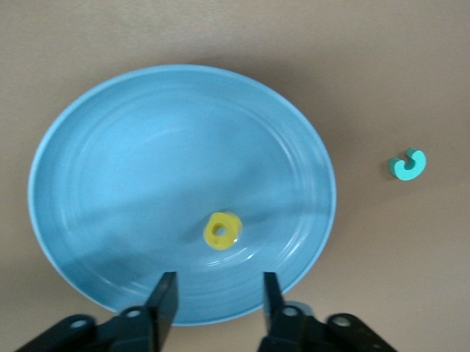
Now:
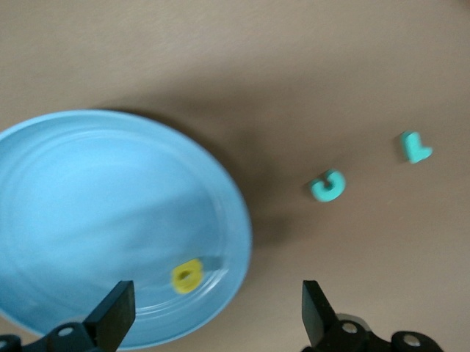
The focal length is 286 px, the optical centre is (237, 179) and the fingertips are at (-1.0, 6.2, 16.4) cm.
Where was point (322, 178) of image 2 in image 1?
[403, 157]
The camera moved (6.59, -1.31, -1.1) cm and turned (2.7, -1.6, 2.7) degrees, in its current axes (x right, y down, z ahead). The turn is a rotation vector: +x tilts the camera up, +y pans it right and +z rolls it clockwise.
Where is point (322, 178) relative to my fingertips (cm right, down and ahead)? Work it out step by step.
Same point in image 1: (403, 157)
Lens distortion: small
With the camera's turn undone = (403, 157) rotated by (-2.7, 1.6, -2.7) degrees = (412, 162)
Shift in x = 412 - 322 = 90 px
Pixels from centre = 412 - 237 = 175 px
Depth = (focal length * move right - pixels from centre * move ahead) / shift = (286 * 6.59 - 175 * (-1.1)) / 90 = (1884.74 - (-192.5)) / 90 = 2077.24 / 90 = 23.1 cm
Right of the camera = (x - centre x) * depth / focal length = (322 - 237) * 23.1 / 286 = 6.9 cm
Down from the camera = (y - centre y) * depth / focal length = (178 - 179) * 23.1 / 286 = -0.1 cm
From the fingertips = (right, down, depth) - fingertips = (6.9, -0.1, 23.1) - (-1.0, 6.2, 16.4) = (7.9, -6.3, 6.7) cm
Would the fingertips close on that exact spot? no
